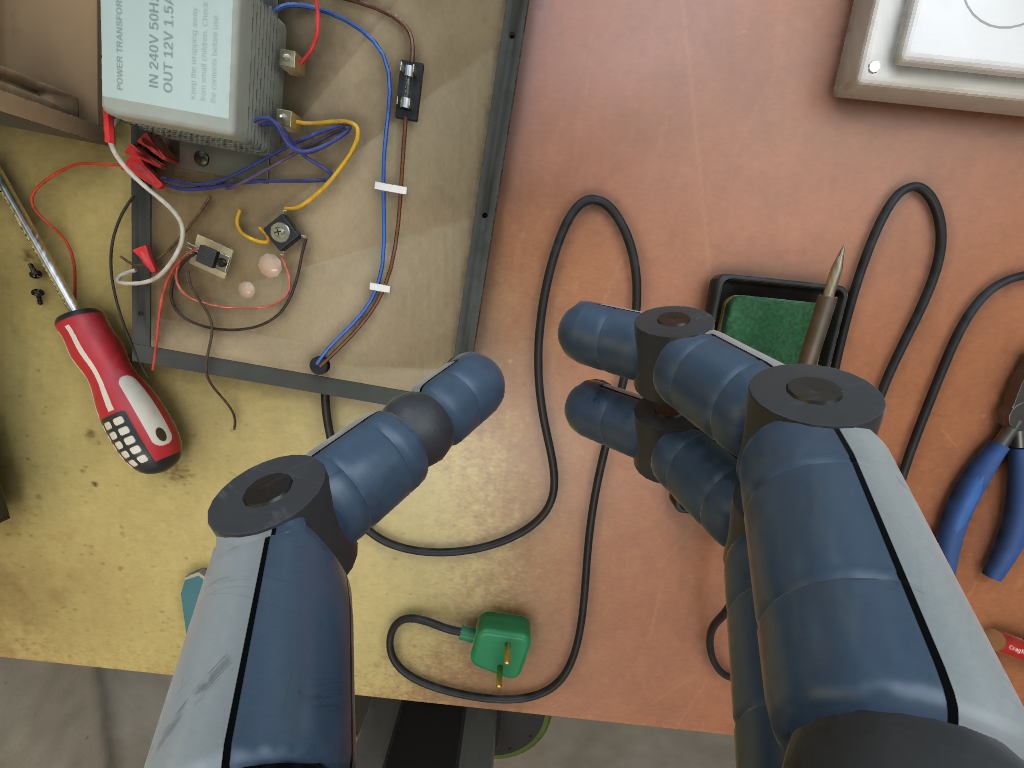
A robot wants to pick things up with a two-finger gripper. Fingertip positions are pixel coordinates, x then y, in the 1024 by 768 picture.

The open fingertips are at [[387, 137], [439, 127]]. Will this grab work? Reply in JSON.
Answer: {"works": false, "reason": "slips"}

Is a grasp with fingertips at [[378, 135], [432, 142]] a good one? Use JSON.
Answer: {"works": false, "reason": "slips"}

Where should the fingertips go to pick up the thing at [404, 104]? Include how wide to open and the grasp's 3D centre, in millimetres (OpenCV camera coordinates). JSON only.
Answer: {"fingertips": [[379, 89], [437, 98]], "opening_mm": 31, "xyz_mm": [-55, -154, 251]}

